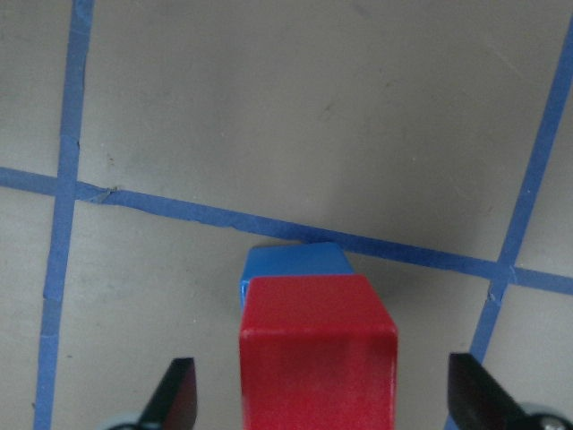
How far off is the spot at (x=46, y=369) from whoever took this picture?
~232 millimetres
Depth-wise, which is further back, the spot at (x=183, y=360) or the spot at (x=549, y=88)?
The spot at (x=549, y=88)
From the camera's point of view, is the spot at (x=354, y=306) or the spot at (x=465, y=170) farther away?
The spot at (x=465, y=170)
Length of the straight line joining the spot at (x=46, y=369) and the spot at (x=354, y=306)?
~193 millimetres
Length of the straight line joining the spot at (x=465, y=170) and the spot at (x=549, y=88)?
~58 millimetres
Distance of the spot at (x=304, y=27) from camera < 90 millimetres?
No
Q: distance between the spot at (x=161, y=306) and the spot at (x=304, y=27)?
~163 millimetres
